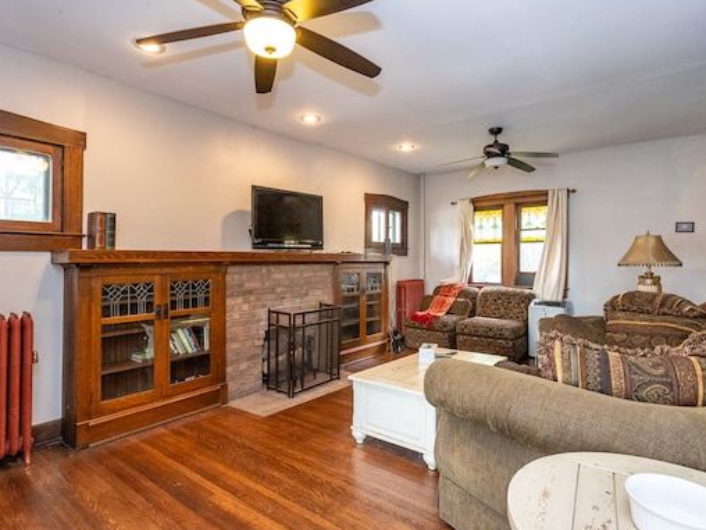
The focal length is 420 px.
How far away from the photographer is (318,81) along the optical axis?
316cm

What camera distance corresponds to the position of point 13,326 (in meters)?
2.52

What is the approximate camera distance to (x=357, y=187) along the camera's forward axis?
5528 millimetres

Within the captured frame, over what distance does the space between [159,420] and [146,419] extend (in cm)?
10

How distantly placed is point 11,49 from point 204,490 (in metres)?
2.95

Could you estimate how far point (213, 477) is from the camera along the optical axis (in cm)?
241

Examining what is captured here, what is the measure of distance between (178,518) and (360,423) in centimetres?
122

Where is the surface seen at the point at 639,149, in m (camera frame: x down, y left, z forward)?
(-1.34, -3.33, 4.82)

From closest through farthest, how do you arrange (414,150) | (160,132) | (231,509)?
(231,509), (160,132), (414,150)

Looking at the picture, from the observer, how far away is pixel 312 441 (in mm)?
2873

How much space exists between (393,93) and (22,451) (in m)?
3.55

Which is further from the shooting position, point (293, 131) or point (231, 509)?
point (293, 131)

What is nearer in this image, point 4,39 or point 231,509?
point 231,509

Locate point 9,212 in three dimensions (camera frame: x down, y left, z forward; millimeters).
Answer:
(-339, 2187, 2704)

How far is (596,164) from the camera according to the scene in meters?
5.11

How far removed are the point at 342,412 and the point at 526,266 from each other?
3595 millimetres

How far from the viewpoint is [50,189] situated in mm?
2872

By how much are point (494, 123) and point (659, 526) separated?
3856 millimetres

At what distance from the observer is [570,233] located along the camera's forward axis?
5327 mm

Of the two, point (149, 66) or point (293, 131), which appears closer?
point (149, 66)

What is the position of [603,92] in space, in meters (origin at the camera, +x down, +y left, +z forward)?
(-1.39, -2.02, 3.34)

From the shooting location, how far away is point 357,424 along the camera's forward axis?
2.89 m

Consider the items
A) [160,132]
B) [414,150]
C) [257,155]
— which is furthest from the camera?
[414,150]
